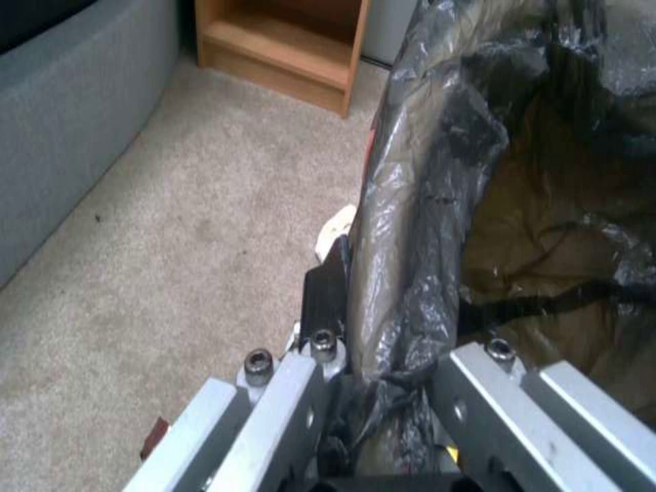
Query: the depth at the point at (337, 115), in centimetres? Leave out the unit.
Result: 84.0
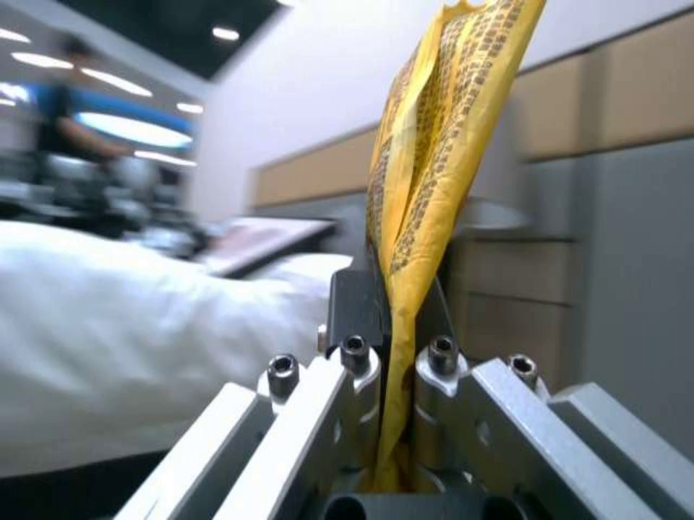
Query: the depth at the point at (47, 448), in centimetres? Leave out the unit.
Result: 49.3
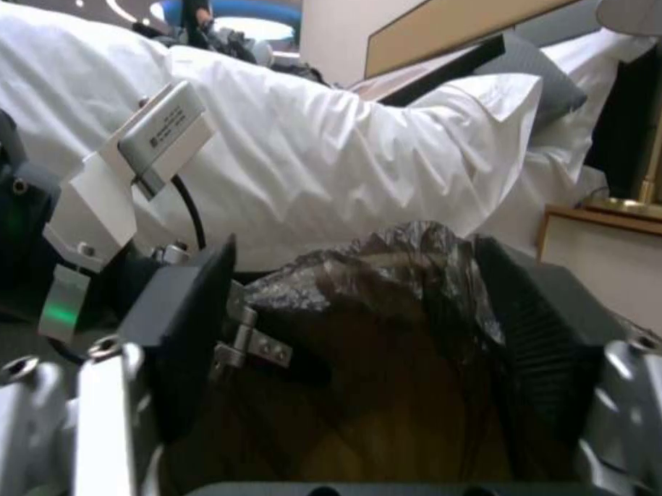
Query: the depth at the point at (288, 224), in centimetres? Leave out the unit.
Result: 56.6
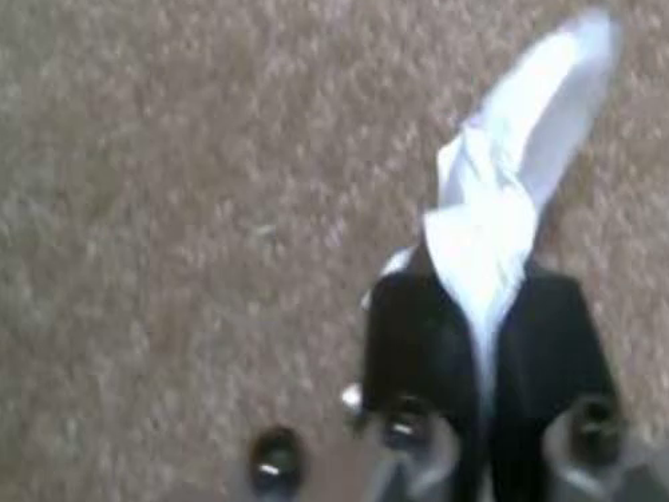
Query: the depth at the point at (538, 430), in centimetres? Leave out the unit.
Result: 9.3
